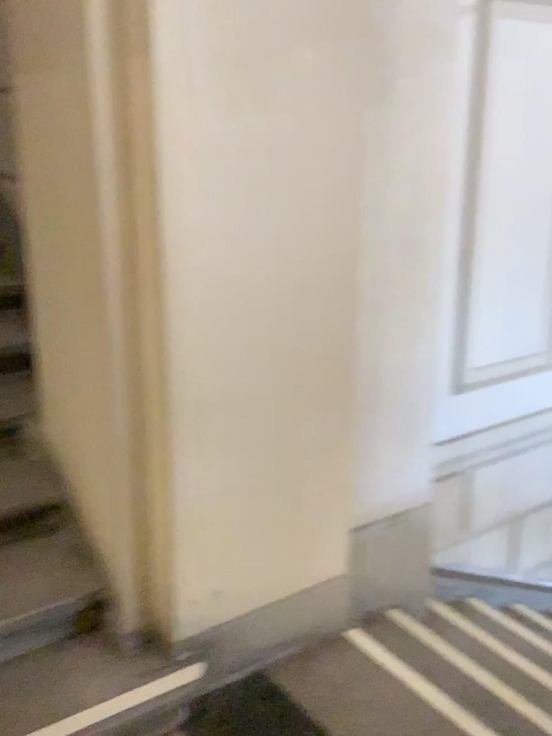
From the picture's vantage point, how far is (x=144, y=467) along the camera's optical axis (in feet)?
6.01

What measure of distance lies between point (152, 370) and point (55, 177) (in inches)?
20.9

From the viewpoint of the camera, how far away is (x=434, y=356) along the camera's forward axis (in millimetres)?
2603

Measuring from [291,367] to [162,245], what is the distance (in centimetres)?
49

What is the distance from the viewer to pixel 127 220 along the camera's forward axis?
165cm

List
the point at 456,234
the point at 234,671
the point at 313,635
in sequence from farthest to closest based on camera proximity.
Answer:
the point at 456,234
the point at 313,635
the point at 234,671

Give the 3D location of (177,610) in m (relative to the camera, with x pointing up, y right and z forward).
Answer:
(-0.61, -0.25, 1.95)

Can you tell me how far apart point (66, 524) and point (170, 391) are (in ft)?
2.38

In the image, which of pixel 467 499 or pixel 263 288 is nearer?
pixel 263 288

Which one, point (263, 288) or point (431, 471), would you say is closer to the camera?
point (263, 288)

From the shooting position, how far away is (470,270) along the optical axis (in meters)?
2.94

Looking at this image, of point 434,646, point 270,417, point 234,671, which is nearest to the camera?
point 270,417

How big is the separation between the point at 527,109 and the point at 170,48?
183cm

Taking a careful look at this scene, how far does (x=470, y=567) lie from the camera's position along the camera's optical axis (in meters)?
3.44

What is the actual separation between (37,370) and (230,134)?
37.3 inches

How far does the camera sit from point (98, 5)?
1520 millimetres

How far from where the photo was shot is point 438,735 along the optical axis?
6.22ft

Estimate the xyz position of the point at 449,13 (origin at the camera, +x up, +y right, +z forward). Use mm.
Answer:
(1029, 502, 2187)

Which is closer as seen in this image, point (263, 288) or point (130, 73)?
point (130, 73)

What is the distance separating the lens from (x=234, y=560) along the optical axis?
6.61 ft

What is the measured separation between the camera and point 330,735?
190 cm

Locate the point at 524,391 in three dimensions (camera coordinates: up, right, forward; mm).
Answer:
(-103, 1071, 3331)

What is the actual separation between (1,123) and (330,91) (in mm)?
1741
